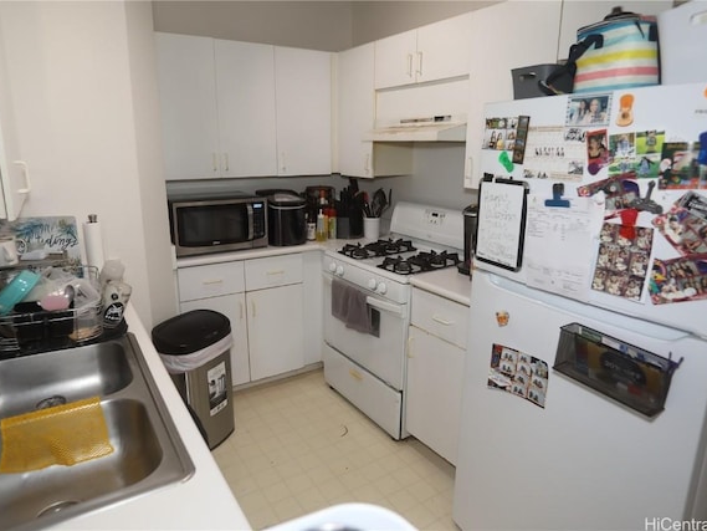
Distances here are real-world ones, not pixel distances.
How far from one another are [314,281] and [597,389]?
203 centimetres

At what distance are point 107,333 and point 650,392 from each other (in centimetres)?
169

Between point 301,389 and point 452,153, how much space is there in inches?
71.7

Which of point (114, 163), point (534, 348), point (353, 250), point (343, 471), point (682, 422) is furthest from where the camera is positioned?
point (353, 250)

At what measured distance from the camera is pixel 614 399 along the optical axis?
1325 millimetres

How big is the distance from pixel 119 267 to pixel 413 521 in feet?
5.49

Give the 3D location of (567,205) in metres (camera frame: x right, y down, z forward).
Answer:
(0.62, -0.17, 1.37)

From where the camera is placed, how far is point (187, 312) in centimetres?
260

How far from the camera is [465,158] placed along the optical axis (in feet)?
8.27

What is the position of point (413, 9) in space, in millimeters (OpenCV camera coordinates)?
(388, -1668, 3064)

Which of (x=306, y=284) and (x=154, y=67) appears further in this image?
(x=306, y=284)

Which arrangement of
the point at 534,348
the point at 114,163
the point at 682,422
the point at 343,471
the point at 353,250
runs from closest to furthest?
1. the point at 682,422
2. the point at 534,348
3. the point at 114,163
4. the point at 343,471
5. the point at 353,250

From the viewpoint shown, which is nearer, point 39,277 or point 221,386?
point 39,277

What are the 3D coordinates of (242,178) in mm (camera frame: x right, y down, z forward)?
(-752, -591, 3185)

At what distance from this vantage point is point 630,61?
1.25 m

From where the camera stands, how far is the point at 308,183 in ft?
11.7

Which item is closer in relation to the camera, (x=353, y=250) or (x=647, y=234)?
(x=647, y=234)

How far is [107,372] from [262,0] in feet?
8.81

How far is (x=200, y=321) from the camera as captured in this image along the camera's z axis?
2.49m

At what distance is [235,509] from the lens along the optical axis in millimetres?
923

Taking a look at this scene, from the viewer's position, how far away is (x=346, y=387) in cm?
296

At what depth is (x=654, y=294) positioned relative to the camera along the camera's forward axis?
120cm

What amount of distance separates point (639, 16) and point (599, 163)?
1.38ft
